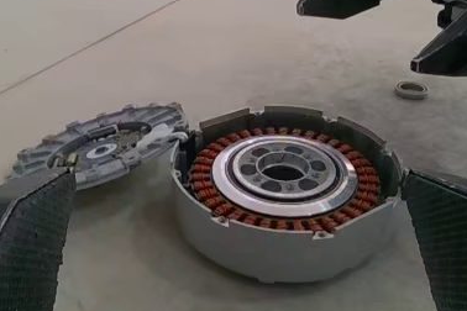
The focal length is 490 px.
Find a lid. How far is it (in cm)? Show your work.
Position in the image: (105, 146)
Edge pixels: (10, 175), (185, 124)
Size in the image = √((185 − 10)² + (175 − 124)²) = 182 px
True size ≈ 8.7 cm
Distance from the camera = focal length × true size ÷ size in the image = 490 × 8.7 ÷ 182 = 23.4 cm
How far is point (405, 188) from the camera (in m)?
0.101
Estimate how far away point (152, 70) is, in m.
0.362
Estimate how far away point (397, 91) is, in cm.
31.4
